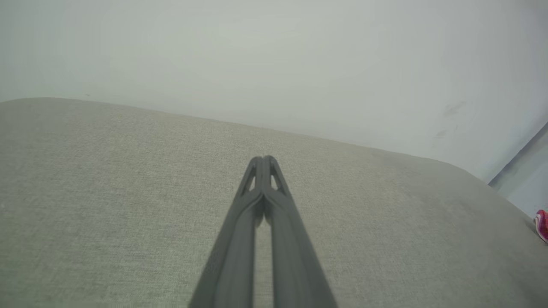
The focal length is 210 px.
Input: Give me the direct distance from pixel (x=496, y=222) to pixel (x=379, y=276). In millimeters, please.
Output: 325
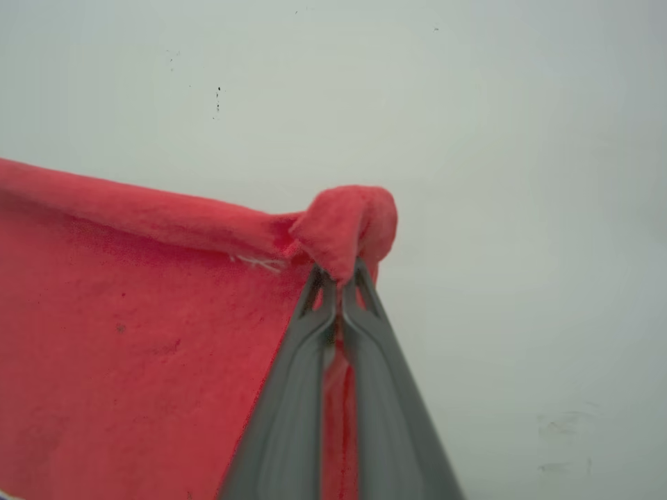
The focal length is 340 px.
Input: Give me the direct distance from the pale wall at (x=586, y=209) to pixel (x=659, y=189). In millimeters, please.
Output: 85
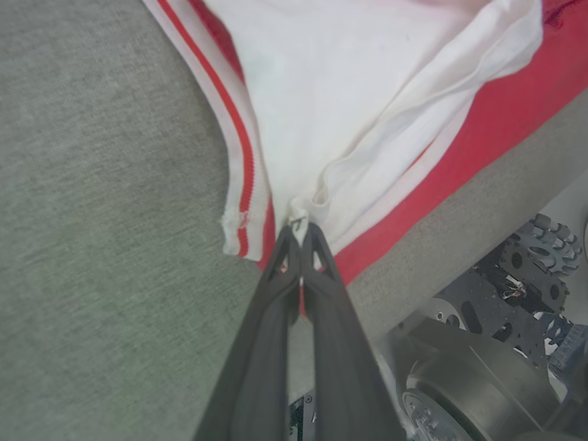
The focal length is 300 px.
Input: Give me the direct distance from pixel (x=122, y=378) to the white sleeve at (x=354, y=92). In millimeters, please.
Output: 142
